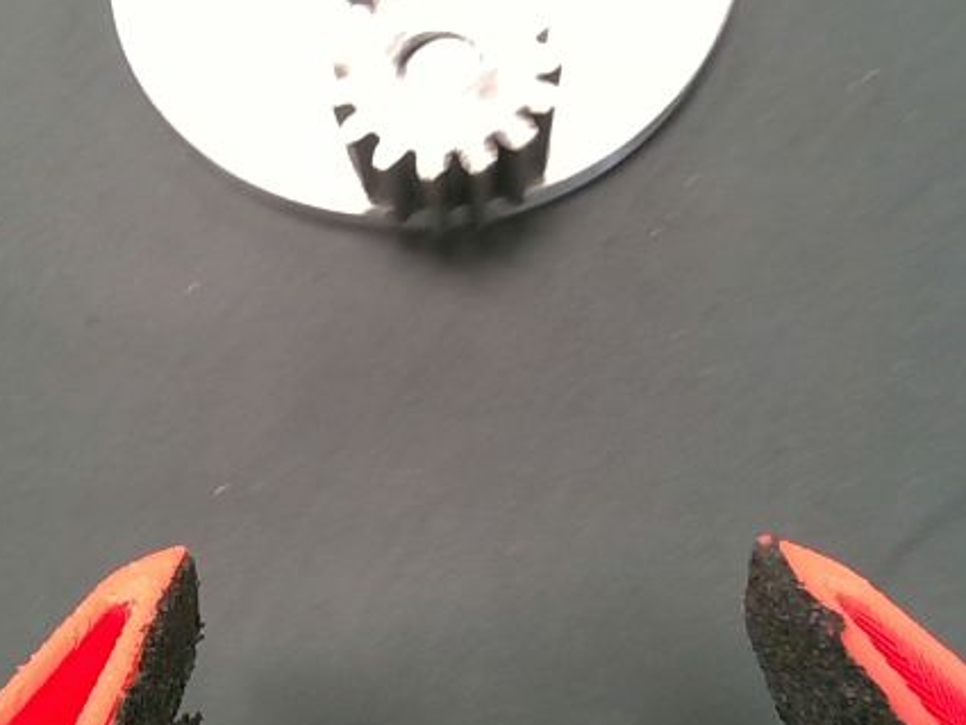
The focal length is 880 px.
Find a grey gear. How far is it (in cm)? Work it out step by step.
Position in the image: (446, 76)
Edges: (339, 93), (555, 93)
Span in pixels = 555 - 339 = 216 px
Physical span ≈ 3.7 cm
Distance = focal length × physical span / span in pixels = 880 × 3.7 / 216 = 15.1 cm
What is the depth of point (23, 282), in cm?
18.7
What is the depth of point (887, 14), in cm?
18.5
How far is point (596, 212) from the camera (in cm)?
18.0
